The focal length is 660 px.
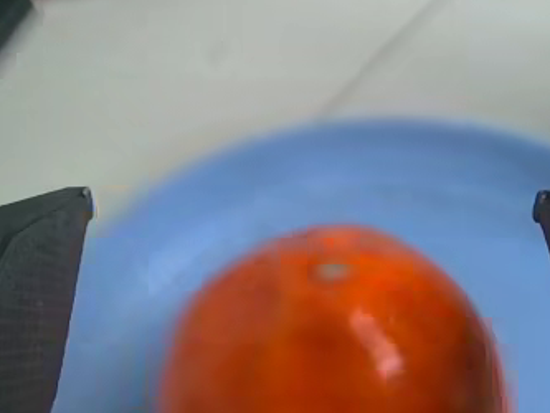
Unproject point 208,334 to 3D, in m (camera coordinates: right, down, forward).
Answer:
(-0.011, 0.021, 0.108)

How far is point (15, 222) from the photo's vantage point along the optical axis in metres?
0.080

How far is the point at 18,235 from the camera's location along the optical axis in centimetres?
7.6

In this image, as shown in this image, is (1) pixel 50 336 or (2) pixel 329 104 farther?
(2) pixel 329 104

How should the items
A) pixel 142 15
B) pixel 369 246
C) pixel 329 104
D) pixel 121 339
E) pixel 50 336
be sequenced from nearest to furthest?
pixel 50 336
pixel 369 246
pixel 121 339
pixel 329 104
pixel 142 15

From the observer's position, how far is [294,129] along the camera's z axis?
8.30 inches

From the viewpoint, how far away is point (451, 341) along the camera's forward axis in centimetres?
10.0

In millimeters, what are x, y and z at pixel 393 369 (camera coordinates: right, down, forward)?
(17, 23, 94)

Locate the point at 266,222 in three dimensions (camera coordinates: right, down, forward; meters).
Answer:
(-0.003, 0.005, 0.204)

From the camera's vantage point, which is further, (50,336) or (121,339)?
(121,339)

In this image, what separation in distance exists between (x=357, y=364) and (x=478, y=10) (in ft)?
0.794

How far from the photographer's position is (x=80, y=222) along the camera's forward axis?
9.9 centimetres

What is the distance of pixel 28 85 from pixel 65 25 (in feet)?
0.157

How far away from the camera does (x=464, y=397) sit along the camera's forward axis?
0.096 m

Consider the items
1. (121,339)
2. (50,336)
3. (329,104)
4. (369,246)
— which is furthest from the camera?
(329,104)

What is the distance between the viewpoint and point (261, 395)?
9.7 centimetres

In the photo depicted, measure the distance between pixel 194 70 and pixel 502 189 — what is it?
14.0 centimetres

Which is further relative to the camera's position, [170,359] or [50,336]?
[170,359]

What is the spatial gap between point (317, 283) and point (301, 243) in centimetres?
1.4

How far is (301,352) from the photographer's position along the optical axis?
96mm

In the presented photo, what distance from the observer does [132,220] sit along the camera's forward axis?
19.1 cm

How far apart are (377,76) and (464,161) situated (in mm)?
70

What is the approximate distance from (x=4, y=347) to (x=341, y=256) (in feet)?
0.179
